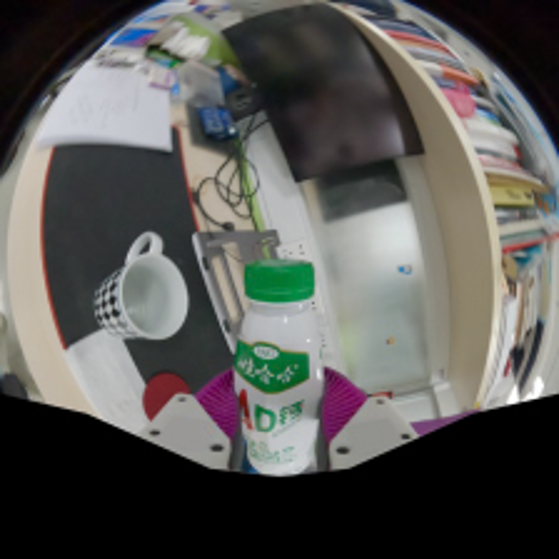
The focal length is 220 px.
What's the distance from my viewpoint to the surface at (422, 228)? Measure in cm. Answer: 63.4 centimeters, roughly.
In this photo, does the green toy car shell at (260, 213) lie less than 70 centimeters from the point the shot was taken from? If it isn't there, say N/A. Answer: N/A
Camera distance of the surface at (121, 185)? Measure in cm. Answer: 32.0 centimeters.
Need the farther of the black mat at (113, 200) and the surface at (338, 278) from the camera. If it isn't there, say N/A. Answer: The surface at (338, 278) is the more distant one.
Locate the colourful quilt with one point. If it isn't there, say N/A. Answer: N/A
